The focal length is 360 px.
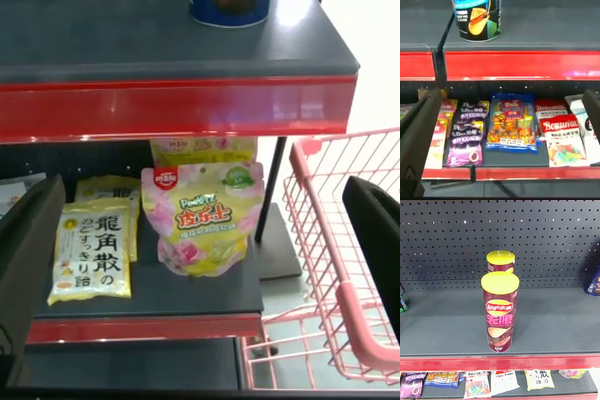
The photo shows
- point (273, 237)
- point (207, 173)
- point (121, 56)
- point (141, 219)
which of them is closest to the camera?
point (121, 56)

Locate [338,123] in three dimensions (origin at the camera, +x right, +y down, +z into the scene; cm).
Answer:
(11.1, -6.2, 29.9)

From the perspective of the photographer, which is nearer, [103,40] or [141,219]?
[103,40]

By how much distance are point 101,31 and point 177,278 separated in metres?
0.42

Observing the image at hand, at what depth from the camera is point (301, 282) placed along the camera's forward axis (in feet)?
3.81

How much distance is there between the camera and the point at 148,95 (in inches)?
10.78

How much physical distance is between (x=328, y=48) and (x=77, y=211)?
51.2 centimetres

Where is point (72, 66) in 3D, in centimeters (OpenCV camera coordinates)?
(-9.6, -10.0, 26.3)

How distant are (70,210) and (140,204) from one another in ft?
0.43

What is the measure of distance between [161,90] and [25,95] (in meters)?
0.10

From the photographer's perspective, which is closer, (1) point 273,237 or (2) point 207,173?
(2) point 207,173

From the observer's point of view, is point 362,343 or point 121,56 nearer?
point 121,56

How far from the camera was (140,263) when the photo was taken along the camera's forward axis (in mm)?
628

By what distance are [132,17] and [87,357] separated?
0.80 m

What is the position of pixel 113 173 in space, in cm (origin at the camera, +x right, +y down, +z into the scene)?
(-17.7, -5.3, 72.5)

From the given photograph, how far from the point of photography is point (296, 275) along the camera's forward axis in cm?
117.5

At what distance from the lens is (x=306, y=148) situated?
1.740 feet

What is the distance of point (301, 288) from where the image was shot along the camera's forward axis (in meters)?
1.15

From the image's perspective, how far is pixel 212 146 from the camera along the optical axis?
57.3 centimetres

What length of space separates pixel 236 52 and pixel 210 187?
0.842 ft

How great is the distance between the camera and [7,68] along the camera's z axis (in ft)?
0.85

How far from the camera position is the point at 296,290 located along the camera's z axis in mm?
1139

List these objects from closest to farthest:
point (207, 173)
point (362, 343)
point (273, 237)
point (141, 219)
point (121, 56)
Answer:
point (121, 56), point (362, 343), point (207, 173), point (141, 219), point (273, 237)
